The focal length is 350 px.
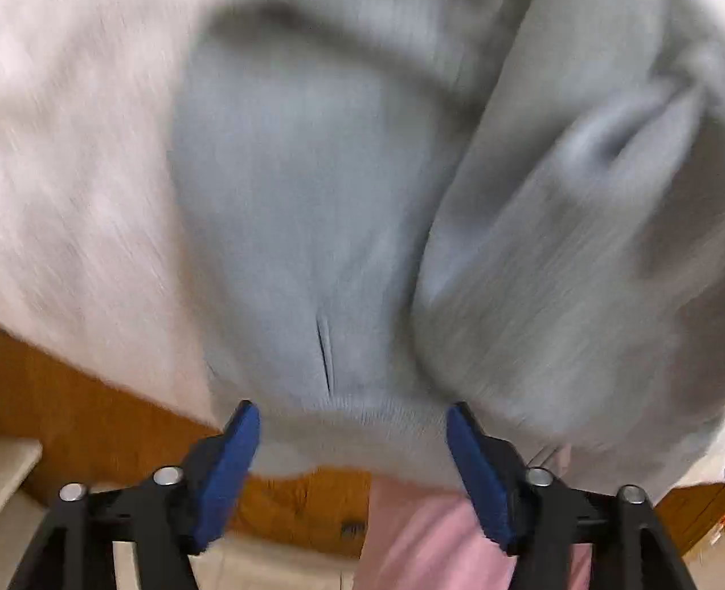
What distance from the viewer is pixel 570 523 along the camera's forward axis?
0.06 metres

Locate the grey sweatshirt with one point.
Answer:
(319,224)

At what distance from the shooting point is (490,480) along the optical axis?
80mm

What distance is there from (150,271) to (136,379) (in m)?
0.08

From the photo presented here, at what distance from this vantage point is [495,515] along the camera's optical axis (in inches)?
2.87

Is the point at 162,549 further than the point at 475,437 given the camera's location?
No

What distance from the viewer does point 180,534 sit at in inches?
2.30

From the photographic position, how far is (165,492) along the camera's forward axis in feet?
0.22

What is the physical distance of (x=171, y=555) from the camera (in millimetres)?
48

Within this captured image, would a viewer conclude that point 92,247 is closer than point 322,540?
Yes

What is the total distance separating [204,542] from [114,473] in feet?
4.76

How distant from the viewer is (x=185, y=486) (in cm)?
7.2

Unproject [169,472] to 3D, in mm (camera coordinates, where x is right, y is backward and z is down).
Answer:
(-52, -74, 47)

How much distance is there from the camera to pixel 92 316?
0.508 ft

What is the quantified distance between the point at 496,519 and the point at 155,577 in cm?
8.1

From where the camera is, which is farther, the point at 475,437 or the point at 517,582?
the point at 475,437

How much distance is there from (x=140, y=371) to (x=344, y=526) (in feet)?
4.08

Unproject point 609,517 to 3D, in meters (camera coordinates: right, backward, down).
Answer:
(0.067, -0.061, 0.057)
